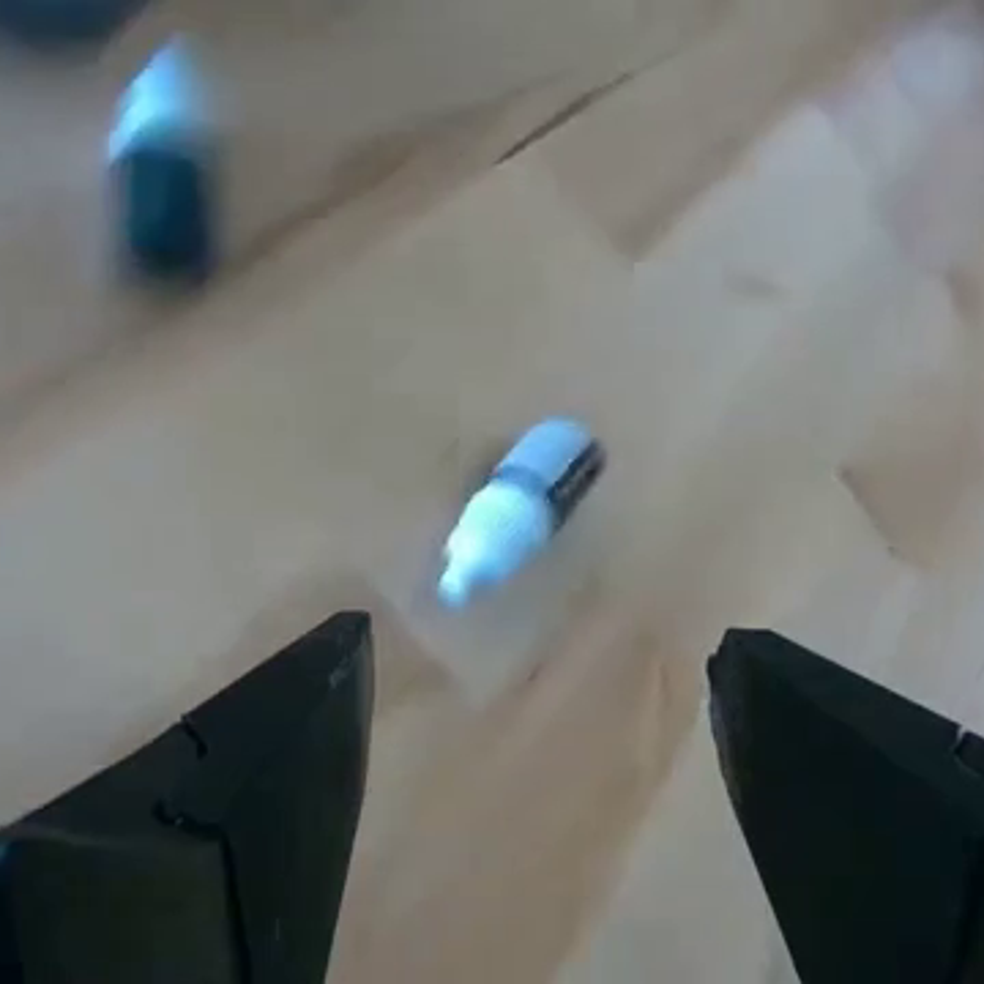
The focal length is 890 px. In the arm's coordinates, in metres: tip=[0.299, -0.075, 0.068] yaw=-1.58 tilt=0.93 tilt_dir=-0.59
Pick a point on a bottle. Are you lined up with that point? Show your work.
Bottle: pixel (528, 496)
Going straight down, the gripper lands at: (298, 724)
Offset right in the picture: about 0.041 m
Offset up in the picture: about 0.048 m
Picture right, in the arm's axes = (cos(yaw), sin(yaw)) = (cos(-1.58), sin(-1.58)) = (-0.009, -1.000)
Picture up, in the arm's axes = (-sin(yaw), cos(yaw)) = (1.000, -0.009)
Move = offset right * picture right + offset up * picture up = 0.041 * (-0.009, -1.000) + 0.048 * (1.000, -0.009) = (0.048, -0.041) m
New position = tip + move = (0.299, -0.075) + (0.048, -0.041) = (0.347, -0.116) m
Length of the move = sqrt(0.048^2 + (-0.041)^2) = 0.063 m
Lined up (within 0.02 m)? 0.063 >= 0.02, so no
